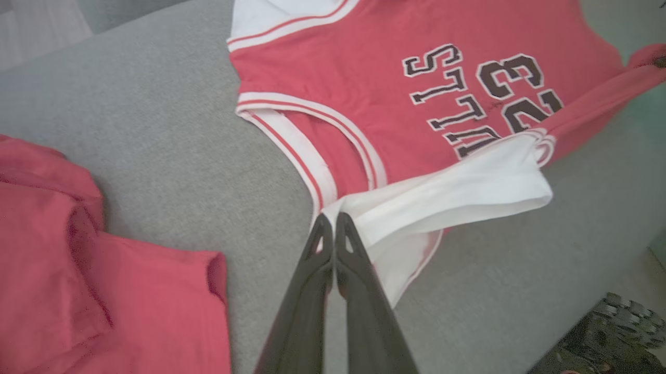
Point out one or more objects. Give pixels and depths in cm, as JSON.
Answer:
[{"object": "white sleeve", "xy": [469, 192], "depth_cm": 12.9}]

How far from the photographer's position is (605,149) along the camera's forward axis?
0.255 metres

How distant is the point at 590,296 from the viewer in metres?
0.228

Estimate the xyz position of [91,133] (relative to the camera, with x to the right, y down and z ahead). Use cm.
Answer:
(-19.9, -5.4, 20.1)

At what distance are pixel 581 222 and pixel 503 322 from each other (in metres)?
0.130

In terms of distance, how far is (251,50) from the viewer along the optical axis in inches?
8.82

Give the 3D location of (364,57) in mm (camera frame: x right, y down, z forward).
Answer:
(30, -134, 238)

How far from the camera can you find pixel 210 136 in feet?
0.675

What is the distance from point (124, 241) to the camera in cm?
16.7

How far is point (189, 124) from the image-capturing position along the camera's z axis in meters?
0.208

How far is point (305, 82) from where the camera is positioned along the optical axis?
0.223 metres

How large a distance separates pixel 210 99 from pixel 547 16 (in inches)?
15.58

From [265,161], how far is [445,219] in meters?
0.141

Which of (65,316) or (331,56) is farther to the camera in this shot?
(331,56)

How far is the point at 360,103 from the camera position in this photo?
222 millimetres

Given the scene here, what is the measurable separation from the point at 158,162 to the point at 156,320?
116 mm

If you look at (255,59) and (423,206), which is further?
(255,59)

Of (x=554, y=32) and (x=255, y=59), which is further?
(x=554, y=32)
